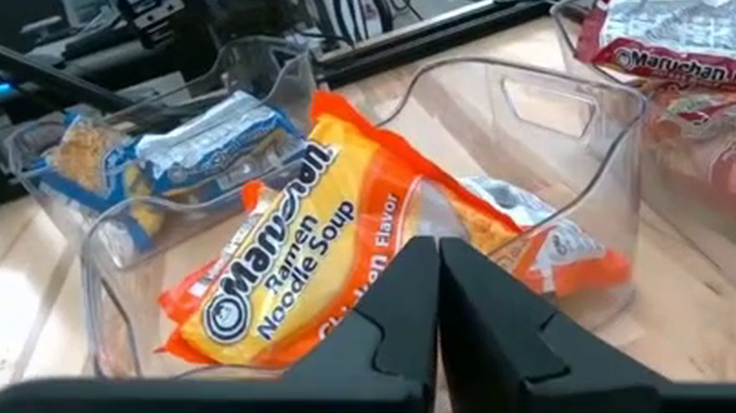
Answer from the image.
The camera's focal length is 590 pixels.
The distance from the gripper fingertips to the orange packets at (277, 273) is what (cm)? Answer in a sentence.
The orange packets at (277, 273) are located 15.6 cm from the end effector's fingertips.
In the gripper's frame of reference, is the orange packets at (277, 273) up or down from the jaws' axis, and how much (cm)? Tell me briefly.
Move 7.9 cm down.
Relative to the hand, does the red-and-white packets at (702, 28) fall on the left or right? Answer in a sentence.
To line up with the red-and-white packets at (702, 28), the gripper must shift right.
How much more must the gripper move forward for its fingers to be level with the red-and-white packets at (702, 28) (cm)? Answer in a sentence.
In the pointing direction, the distance still to close between the jaws and the red-and-white packets at (702, 28) is 28.2 cm.
